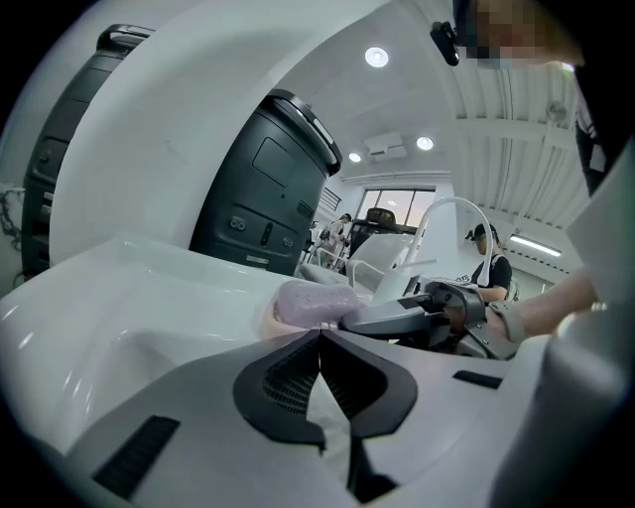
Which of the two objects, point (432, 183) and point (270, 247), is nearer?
point (270, 247)

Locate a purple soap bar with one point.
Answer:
(316,303)

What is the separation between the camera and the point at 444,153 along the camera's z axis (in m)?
3.449

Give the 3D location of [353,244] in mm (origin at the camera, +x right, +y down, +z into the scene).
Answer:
(366, -105, 1501)

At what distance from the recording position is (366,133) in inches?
164.19

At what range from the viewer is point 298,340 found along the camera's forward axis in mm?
90

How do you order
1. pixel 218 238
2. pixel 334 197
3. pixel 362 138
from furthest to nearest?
pixel 334 197 > pixel 362 138 > pixel 218 238

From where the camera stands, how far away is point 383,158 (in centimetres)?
496.2

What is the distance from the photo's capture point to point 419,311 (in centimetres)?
11.2

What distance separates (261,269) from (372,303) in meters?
0.423

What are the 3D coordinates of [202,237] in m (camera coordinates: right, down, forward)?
(-0.340, -0.051, 0.379)

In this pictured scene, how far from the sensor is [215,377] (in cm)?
4.6

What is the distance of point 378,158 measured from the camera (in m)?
5.075

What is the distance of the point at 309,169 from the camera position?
584 millimetres

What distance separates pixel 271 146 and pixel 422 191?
21.839ft

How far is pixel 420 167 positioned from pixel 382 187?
6.309 feet

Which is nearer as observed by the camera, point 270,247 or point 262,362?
point 262,362

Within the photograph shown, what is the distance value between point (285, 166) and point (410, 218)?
6.126 meters
